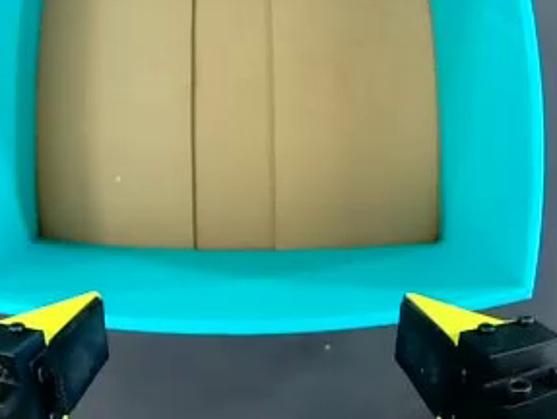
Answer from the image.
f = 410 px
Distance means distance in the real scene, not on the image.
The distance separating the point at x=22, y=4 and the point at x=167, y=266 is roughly 9.8in.
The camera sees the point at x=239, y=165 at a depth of 13.0in.
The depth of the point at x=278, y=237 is 13.4in.
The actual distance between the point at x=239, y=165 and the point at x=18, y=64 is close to 8.1in.
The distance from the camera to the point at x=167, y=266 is 11.6in.
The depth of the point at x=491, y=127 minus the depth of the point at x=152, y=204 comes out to -3.0in.
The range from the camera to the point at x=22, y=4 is 10.3in.
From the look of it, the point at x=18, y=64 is 10.8in from the camera.
